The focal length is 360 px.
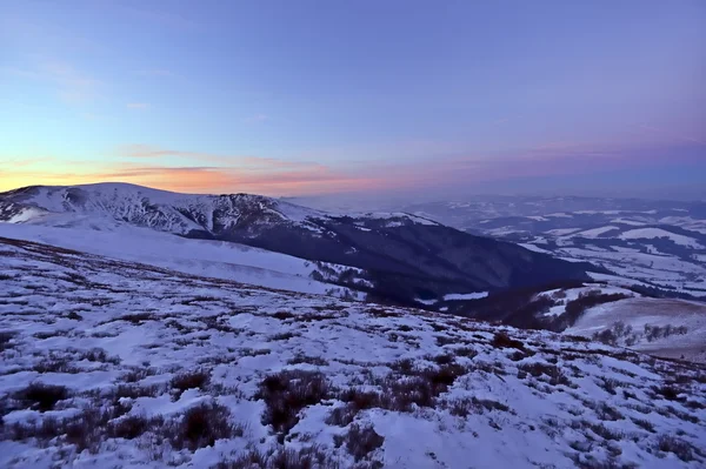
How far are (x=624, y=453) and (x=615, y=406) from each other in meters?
4.09

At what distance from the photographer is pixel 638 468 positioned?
312 inches

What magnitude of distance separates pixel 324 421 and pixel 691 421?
12.0 metres

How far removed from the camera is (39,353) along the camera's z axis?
11.3 metres

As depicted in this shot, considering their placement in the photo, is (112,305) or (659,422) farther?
(112,305)

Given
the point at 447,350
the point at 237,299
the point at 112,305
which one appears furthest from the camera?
the point at 237,299

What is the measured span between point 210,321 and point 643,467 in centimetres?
1729

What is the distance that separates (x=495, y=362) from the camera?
1577cm

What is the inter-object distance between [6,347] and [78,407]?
5.95 m

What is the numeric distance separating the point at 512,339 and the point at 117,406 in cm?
2185

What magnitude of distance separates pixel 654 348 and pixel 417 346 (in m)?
87.0

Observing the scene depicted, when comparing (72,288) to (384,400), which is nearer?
(384,400)

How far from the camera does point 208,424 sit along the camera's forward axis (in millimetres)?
7418

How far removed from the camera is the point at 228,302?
26.5 meters

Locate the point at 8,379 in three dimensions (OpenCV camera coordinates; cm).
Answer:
(-843, 355, 891)

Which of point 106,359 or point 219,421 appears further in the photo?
point 106,359

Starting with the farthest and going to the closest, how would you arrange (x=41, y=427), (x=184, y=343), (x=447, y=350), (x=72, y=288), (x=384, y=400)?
(x=72, y=288) → (x=447, y=350) → (x=184, y=343) → (x=384, y=400) → (x=41, y=427)

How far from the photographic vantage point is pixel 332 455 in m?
6.78

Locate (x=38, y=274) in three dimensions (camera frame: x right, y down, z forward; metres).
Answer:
(-24.09, 3.06, 27.81)

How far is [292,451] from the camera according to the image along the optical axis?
668cm

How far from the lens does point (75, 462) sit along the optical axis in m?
5.73

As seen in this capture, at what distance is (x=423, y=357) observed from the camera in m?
15.4

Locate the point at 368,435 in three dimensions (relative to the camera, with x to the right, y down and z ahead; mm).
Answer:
(332, 4200, 7586)
